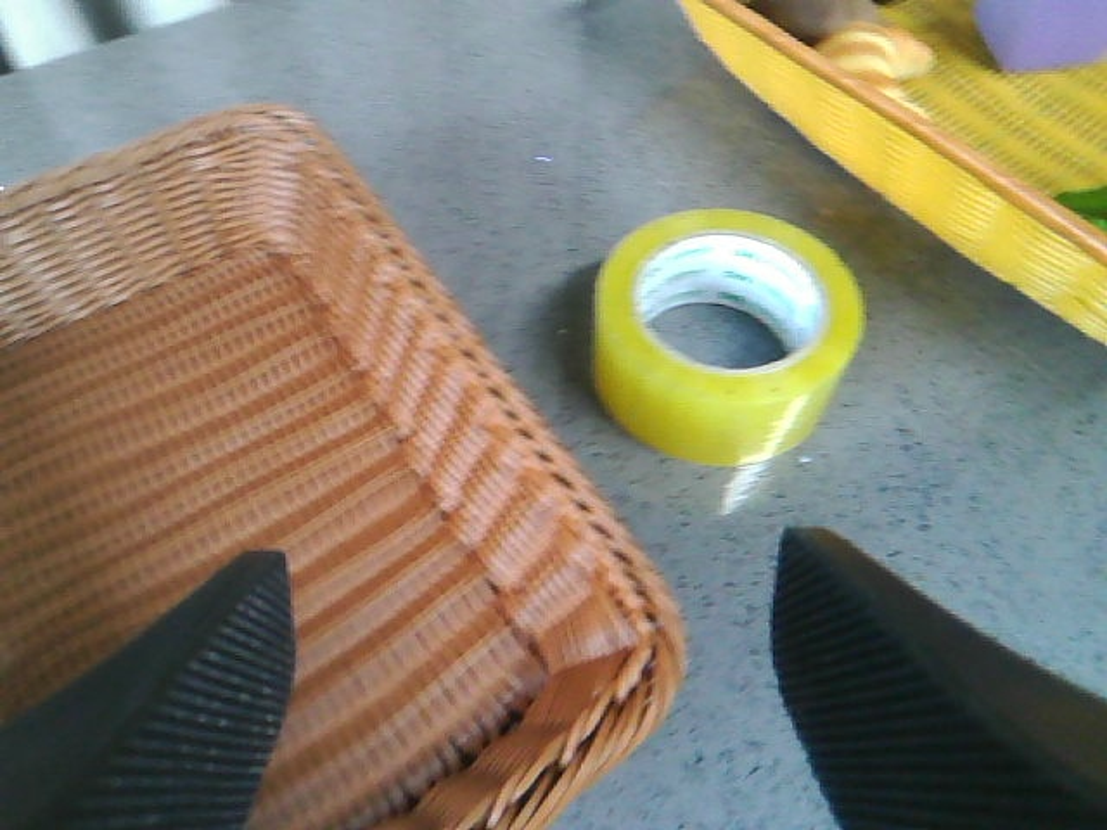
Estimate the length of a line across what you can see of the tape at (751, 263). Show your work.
Physical size ≈ 11.9 cm
Edges: (659, 448), (773, 219)
Size in pixels = √((773 − 659)² + (448 − 219)²) = 256 px
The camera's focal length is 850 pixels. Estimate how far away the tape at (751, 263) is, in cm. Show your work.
Depth = focal length × physical size ÷ size in pixels = 850 × 11.9 ÷ 256 = 39.5 cm
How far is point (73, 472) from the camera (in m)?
0.36
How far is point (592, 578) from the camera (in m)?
0.28
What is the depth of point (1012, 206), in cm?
37.9
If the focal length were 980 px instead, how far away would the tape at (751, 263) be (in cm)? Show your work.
Depth = focal length × physical size ÷ size in pixels = 980 × 11.9 ÷ 256 = 45.6 cm
